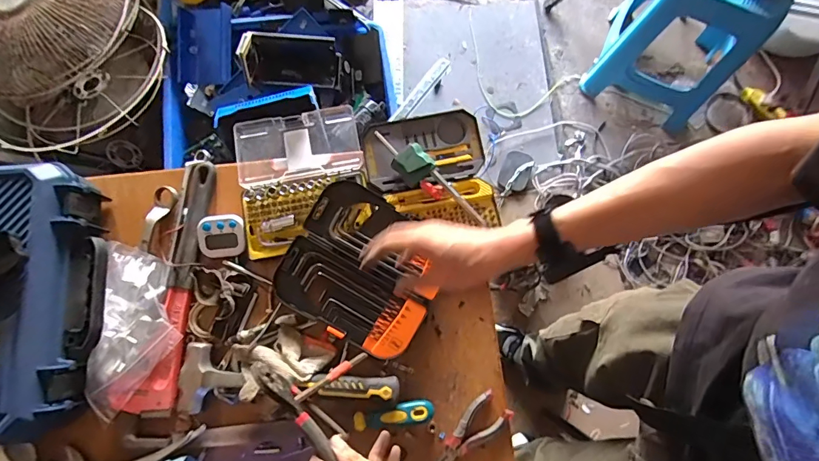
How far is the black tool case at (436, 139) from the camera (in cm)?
66.5
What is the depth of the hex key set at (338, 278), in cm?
61.4
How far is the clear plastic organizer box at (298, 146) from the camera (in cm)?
67.6
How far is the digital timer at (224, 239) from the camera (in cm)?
63.0
